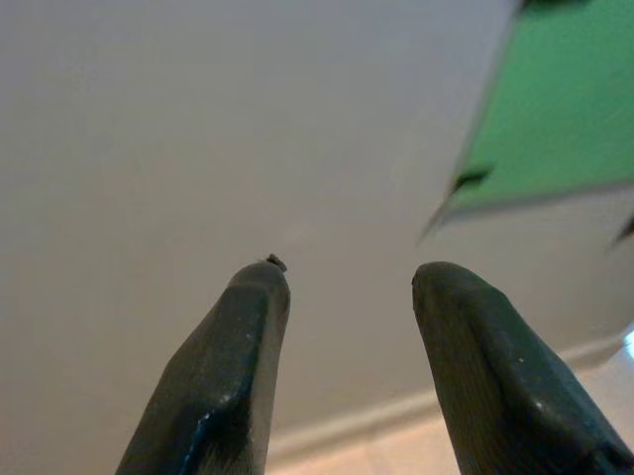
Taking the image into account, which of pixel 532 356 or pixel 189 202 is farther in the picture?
pixel 189 202

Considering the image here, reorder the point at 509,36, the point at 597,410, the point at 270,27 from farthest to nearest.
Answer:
the point at 509,36
the point at 270,27
the point at 597,410

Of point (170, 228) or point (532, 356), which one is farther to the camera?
point (170, 228)

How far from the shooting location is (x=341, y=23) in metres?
0.22

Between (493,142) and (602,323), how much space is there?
0.68m

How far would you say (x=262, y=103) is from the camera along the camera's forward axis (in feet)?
0.79

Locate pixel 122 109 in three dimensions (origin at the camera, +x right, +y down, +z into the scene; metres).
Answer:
(-0.106, -0.072, 0.217)

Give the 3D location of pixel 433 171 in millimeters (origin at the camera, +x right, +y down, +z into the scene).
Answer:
(93, -55, 321)

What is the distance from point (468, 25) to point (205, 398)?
0.883 ft

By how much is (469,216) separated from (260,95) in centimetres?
23.1

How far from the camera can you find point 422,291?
94 mm

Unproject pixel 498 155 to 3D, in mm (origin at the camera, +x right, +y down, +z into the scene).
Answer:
(151, -70, 330)

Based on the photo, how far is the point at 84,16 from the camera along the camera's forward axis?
182mm

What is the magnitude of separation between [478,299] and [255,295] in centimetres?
4.1

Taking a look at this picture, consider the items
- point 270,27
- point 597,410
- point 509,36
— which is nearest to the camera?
point 597,410

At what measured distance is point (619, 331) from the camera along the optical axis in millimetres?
850

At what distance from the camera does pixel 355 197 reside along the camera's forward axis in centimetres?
31.6

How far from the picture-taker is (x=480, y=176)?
34.0cm

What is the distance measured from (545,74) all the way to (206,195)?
0.26 m

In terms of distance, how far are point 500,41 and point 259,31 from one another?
0.16m

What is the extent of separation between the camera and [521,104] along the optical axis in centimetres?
30.0

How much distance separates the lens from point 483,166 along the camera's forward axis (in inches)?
13.12
